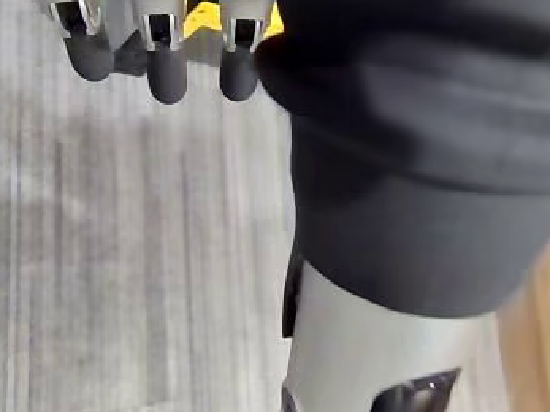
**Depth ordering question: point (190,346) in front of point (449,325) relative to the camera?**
no

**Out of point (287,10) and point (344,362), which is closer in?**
Point (287,10), it seems.

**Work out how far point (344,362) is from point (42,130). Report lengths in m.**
They're about 0.593 m apart.

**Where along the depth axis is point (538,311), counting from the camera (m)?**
I'd estimate 1.156 m.

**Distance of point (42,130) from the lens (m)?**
Around 0.586 m.

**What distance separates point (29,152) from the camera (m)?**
Looks like 0.576 m.

